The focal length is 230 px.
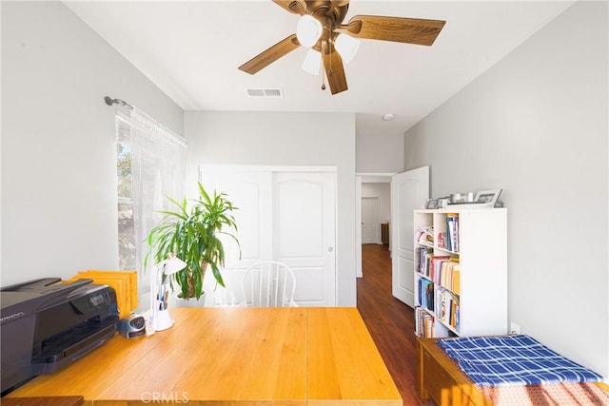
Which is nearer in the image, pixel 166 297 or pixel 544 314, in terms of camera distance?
pixel 166 297

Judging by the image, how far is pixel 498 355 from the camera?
1.51m

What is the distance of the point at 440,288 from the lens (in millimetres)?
2197

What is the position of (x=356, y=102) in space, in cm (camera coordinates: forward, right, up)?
(262, 59, 115)

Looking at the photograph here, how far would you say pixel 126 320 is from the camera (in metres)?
1.19

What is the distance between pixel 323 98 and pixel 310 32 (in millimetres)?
1635

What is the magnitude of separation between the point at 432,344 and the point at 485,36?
2264mm

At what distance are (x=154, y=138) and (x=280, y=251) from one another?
6.13 feet

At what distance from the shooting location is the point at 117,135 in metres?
1.71

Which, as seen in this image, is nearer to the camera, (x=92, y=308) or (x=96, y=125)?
(x=92, y=308)

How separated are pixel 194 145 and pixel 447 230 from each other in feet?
9.66

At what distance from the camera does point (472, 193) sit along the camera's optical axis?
6.92 feet

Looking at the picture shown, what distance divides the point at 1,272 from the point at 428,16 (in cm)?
262

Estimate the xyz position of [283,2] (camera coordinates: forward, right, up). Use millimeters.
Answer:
(977, -91, 856)

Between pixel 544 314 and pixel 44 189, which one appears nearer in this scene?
pixel 44 189

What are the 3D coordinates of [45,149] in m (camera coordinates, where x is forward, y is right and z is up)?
(1.21, -1.37, 0.28)

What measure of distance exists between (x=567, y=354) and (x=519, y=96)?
180 centimetres

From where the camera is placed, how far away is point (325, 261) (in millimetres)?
3016

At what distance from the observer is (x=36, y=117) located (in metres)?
1.18

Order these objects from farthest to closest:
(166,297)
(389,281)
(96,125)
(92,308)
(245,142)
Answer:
1. (389,281)
2. (245,142)
3. (96,125)
4. (166,297)
5. (92,308)

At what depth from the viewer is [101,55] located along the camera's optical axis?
62.4 inches

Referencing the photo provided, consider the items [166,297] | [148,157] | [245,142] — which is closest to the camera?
[166,297]

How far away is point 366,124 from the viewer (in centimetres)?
331
